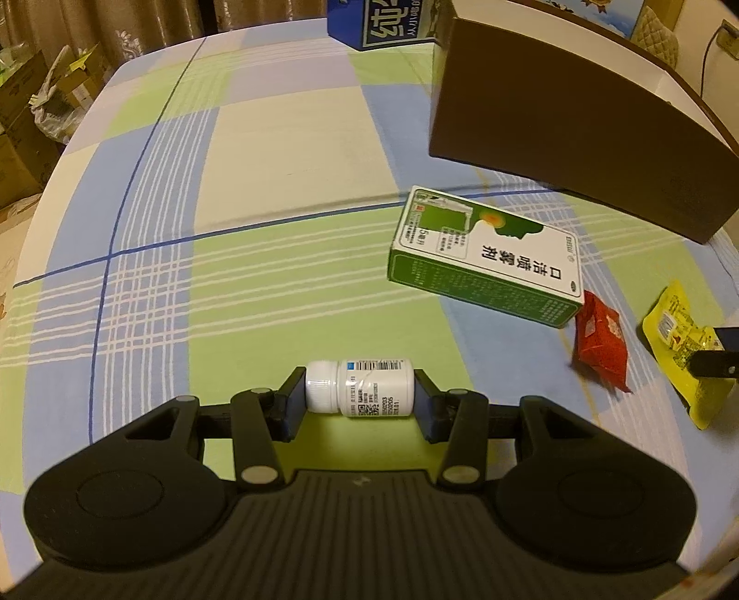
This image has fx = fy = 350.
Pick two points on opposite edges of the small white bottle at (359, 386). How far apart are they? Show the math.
Physical size ≈ 2.5 cm
Edges: (359, 359), (360, 416)
Apparent size = sqrt((360 - 359)^2 + (416 - 359)^2) = 57 px
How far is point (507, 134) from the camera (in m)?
0.22
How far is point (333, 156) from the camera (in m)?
0.25
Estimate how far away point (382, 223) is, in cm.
22.3
